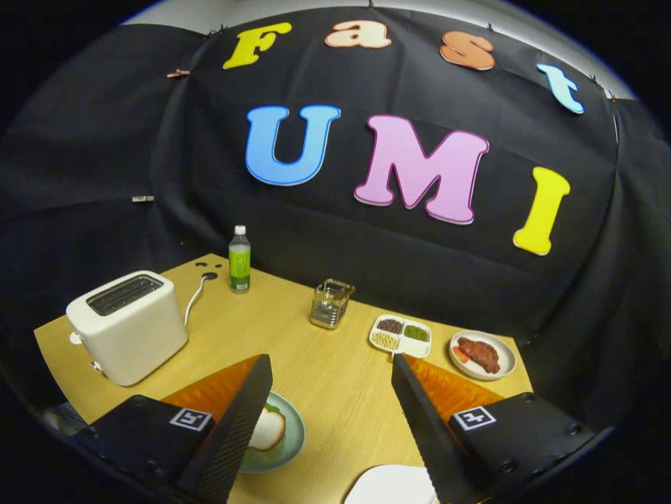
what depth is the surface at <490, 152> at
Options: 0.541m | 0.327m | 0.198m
0.541m

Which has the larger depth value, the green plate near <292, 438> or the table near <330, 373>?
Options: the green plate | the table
the table

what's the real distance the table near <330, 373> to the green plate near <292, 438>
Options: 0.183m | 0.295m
0.183m

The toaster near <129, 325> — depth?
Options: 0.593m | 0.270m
0.270m

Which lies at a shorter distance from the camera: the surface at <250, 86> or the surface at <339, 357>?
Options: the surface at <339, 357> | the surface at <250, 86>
the surface at <339, 357>

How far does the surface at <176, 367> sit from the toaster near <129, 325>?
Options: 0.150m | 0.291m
0.150m

